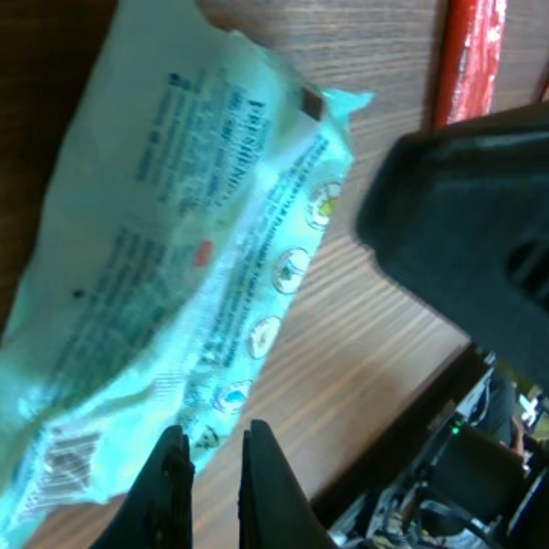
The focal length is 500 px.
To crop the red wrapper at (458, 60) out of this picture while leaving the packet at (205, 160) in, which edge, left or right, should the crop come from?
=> right
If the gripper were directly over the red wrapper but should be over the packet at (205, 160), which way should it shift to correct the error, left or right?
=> left
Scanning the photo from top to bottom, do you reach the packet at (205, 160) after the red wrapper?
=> yes
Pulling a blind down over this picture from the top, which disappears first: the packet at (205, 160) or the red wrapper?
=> the red wrapper
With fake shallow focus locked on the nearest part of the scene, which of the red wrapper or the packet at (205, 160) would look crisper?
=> the packet
